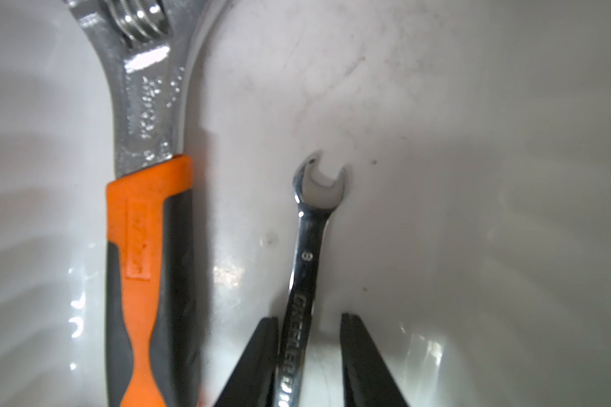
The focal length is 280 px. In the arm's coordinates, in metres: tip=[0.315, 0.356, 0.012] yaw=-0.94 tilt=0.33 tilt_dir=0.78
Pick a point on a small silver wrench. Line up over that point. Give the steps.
Small silver wrench: pixel (318, 199)
Spot straight below the gripper: (307, 330)
Offset right in the image ≈ 0.004 m
Offset up in the image ≈ 0.044 m
Image right, in the arm's axes = (cos(yaw), sin(yaw)) = (cos(-0.94), sin(-0.94)) = (0.590, -0.808)
Image up, in the arm's axes = (-sin(yaw), cos(yaw)) = (0.808, 0.590)
Move = offset right × image right + offset up × image up = 0.004 × (0.590, -0.808) + 0.044 × (0.808, 0.590) = (0.038, 0.023) m
Target = tip + move = (0.315, 0.356) + (0.038, 0.023) = (0.353, 0.379) m
Distance to move = √(0.038² + 0.023²) = 0.044 m
Already lined up (within 0.02 m)? 0.044 ≥ 0.02, so no
